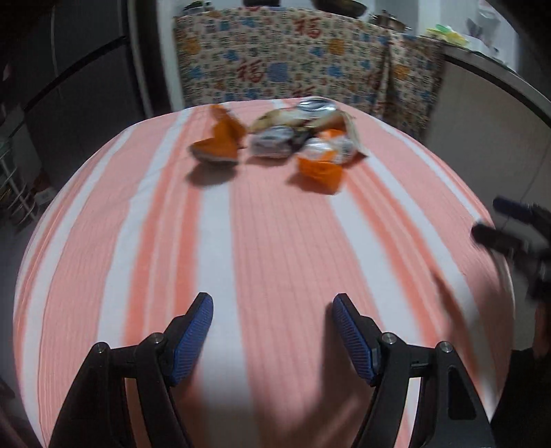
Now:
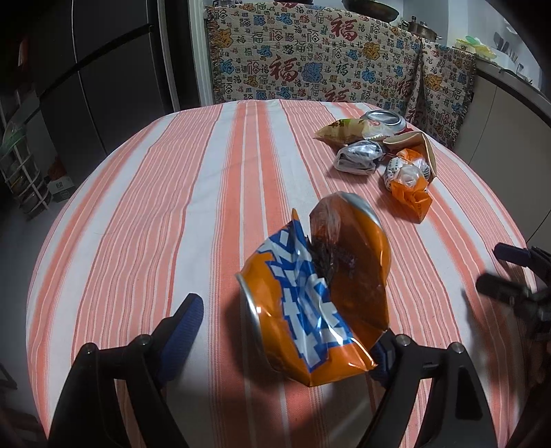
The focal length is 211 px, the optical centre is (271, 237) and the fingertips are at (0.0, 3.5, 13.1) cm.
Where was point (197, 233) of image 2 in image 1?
[134, 216]
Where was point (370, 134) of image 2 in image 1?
[282, 121]
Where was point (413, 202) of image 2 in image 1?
[318, 173]
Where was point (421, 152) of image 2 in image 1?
[341, 129]
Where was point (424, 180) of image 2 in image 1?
[338, 153]
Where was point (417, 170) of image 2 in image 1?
[331, 146]
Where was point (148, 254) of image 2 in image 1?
[99, 237]
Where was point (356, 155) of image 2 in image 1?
[265, 141]
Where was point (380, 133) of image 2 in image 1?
[292, 117]
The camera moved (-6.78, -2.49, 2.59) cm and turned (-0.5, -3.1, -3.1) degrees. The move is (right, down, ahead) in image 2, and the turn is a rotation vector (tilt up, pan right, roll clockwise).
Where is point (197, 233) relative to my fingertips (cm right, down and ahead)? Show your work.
In image 1: (134, 216)
Lens distortion: too large to triangulate
Estimated depth ~ 16.1 cm
Right of the camera ~ -5.9 cm
Down from the camera ~ -0.3 cm
Offset = (right, down, depth) - fingertips = (-5.9, -0.3, 16.1) - (0.0, 3.5, 13.1) = (-5.9, -3.8, 3.0) cm
Between the fingers? no
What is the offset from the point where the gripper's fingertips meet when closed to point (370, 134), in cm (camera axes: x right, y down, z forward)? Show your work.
In image 1: (282, 121)
Lens distortion: too large to triangulate
Estimated depth ~ 17.9 cm
Right of the camera ~ 10.1 cm
Down from the camera ~ -10.4 cm
Offset = (right, down, depth) - fingertips = (10.1, -10.4, 17.9) - (0.0, 3.5, 13.1) = (10.1, -13.9, 4.8) cm
Between the fingers? no
